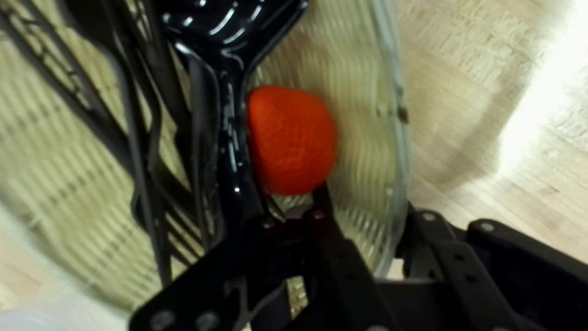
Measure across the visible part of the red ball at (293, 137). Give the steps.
True size ≈ 4.6 cm
Edge pixels: (288, 88), (299, 195)
Size in pixels = √((299 − 288)² + (195 − 88)²) = 108 px
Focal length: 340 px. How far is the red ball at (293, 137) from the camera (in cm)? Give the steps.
Depth = focal length × true size / size in pixels = 340 × 4.6 / 108 = 14.5 cm
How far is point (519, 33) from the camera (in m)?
0.14
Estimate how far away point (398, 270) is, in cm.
18.8
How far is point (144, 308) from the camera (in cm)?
8.1
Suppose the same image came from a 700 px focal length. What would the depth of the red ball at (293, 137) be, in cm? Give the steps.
Depth = focal length × true size / size in pixels = 700 × 4.6 / 108 = 29.8 cm
